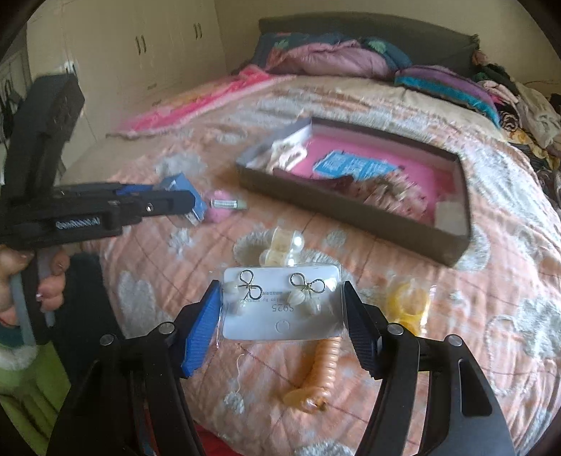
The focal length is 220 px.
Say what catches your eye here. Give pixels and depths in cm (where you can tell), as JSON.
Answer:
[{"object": "white earring card", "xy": [282, 305], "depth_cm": 10.5}, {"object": "orange spiral hair tie", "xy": [318, 371]}, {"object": "clear bag", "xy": [408, 303]}]

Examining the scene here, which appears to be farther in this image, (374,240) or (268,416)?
(374,240)

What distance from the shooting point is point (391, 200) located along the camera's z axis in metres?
0.214

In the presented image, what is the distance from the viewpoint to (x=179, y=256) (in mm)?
234

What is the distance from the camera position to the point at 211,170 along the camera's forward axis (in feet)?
1.143

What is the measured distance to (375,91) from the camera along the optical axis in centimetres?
74.6

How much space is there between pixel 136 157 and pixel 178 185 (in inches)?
18.75

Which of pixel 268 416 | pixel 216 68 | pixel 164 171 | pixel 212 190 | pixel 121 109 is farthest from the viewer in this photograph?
pixel 216 68

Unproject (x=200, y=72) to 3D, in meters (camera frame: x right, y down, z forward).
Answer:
(-0.985, -1.903, 2.066)

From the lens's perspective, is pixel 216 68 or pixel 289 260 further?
pixel 216 68

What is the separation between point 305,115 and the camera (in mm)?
485

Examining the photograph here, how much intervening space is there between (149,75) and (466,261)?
266.3cm

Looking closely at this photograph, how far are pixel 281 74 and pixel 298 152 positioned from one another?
1.208 m

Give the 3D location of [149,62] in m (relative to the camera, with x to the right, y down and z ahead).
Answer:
(-1.364, -1.722, 1.480)

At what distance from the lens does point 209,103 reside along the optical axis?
2.348 ft

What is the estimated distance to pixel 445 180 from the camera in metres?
0.276

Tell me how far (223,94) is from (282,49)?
2.048 feet

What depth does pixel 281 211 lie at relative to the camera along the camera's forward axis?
0.851ft
